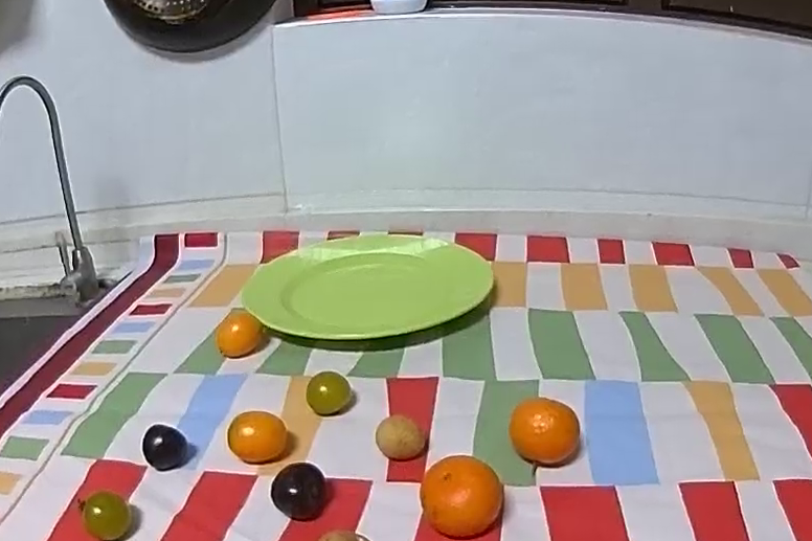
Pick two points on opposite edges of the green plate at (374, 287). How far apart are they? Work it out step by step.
Physical size ≈ 21.8 cm
Opposite edges: (242, 304), (491, 271)
Size in pixels = √((491 − 242)² + (304 − 271)²) = 251 px
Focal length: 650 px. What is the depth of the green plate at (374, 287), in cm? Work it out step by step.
Distance = focal length × physical size ÷ size in pixels = 650 × 21.8 ÷ 251 = 56.5 cm
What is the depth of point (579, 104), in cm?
60.8
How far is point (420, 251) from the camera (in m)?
0.623
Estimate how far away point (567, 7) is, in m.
0.614
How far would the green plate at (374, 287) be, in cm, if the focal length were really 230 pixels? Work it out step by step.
Distance = focal length × physical size ÷ size in pixels = 230 × 21.8 ÷ 251 = 20.0 cm
